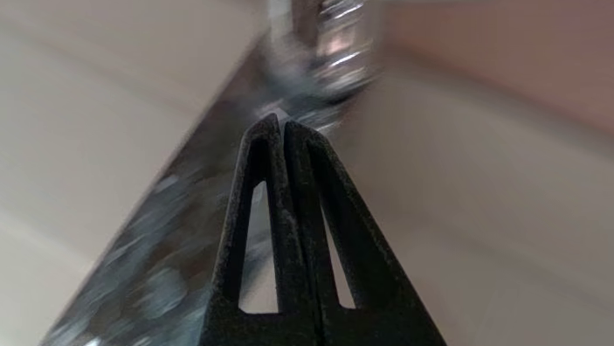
point (2, 54) depth value:
31 centimetres
point (60, 175) depth estimate:
27 centimetres
nearest pick (point (53, 100), point (606, 238)):
Point (606, 238)
